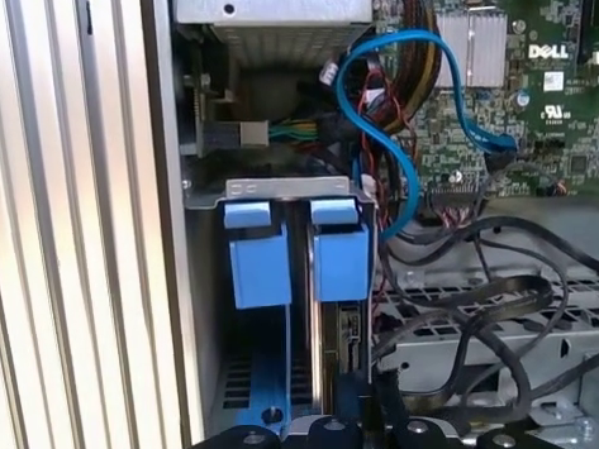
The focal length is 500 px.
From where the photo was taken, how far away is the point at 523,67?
1.024ft

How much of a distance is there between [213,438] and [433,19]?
213 millimetres

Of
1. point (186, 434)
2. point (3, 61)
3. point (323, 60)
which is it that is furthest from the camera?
point (3, 61)

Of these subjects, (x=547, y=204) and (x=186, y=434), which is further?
(x=547, y=204)

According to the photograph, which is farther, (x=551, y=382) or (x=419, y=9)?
(x=551, y=382)

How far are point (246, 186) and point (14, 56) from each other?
0.207 metres

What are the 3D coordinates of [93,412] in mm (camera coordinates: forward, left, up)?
(348, 143, -131)

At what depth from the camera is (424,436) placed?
103mm

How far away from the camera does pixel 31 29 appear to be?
0.298 meters

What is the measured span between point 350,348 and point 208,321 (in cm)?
6.7

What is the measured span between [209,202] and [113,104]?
162mm

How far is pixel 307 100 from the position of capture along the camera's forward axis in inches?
11.66

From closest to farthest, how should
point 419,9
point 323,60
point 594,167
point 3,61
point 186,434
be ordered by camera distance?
point 186,434 < point 419,9 < point 323,60 < point 3,61 < point 594,167

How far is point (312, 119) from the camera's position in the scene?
0.260 meters

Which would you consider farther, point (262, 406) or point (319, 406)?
point (262, 406)

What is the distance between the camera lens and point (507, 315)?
0.932 feet

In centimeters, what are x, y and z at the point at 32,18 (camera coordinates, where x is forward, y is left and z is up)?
(29.7, 15.4, 11.9)

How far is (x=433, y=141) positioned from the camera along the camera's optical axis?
0.318 meters

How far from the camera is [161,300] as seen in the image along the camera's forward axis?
1.097 feet

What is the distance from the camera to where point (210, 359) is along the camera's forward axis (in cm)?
24.7

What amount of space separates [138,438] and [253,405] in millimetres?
157

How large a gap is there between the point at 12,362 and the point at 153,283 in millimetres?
109

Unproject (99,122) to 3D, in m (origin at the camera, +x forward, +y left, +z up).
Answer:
(0.311, 0.122, 0.062)
